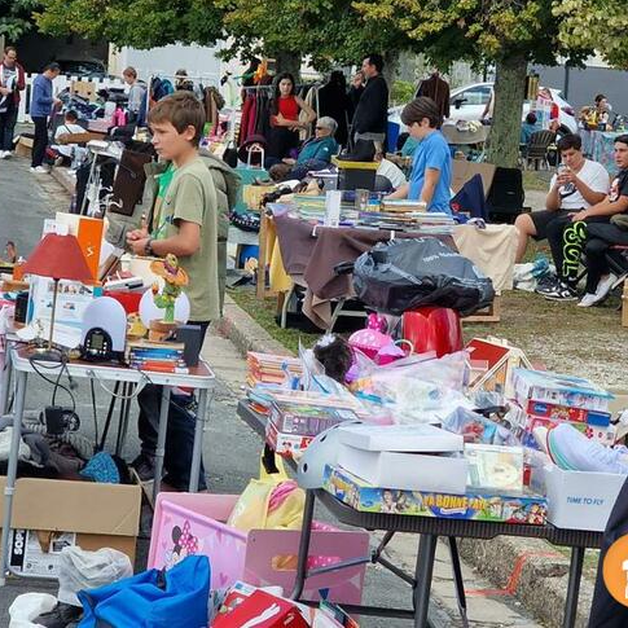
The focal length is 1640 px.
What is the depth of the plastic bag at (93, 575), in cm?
587.5
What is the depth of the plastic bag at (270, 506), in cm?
586.7
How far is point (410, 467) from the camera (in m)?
4.83
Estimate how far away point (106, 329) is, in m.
6.61
